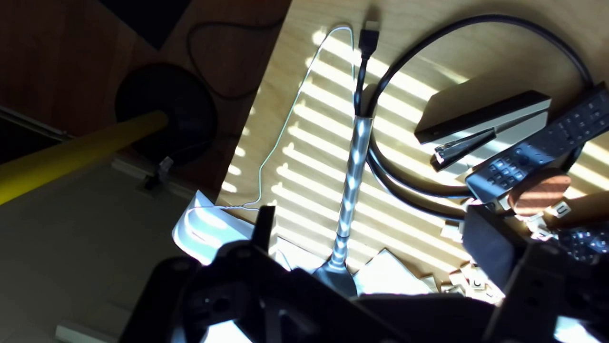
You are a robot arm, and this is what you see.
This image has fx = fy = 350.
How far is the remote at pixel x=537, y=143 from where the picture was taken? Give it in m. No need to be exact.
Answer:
0.40
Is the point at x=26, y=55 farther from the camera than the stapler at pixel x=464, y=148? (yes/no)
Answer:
yes
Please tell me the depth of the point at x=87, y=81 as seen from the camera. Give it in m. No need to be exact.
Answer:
1.24
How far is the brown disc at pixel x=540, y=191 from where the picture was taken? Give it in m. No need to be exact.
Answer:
0.41
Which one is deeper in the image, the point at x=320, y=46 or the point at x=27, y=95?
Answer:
point at x=27, y=95
